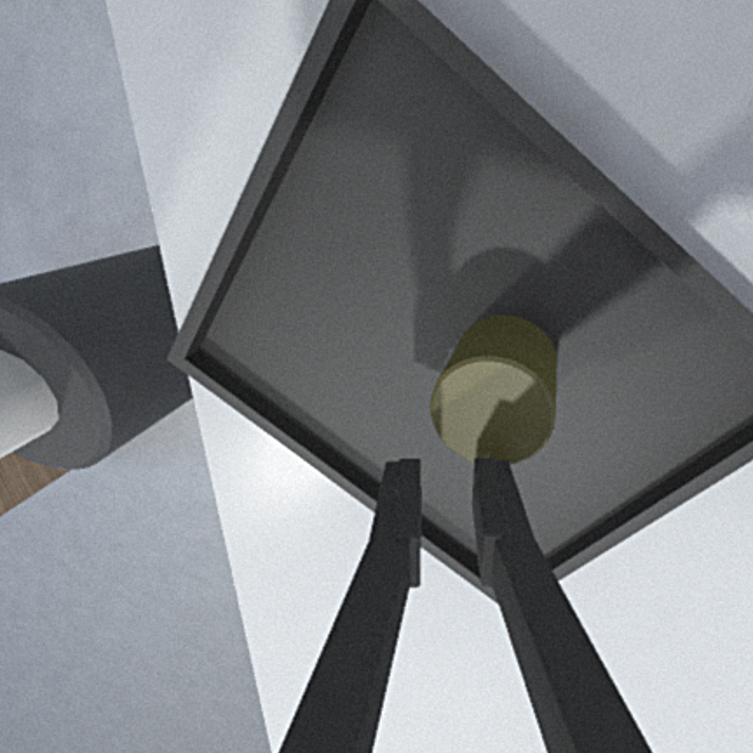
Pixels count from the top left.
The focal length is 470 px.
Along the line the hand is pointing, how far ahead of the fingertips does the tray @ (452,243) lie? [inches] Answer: About 2 in.
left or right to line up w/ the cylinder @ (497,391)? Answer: Right.
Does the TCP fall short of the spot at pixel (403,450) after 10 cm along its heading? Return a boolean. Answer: False
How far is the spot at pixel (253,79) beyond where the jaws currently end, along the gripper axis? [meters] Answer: About 0.07 m.
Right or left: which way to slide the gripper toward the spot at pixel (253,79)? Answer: Left.
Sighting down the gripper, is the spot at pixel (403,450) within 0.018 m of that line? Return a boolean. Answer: False
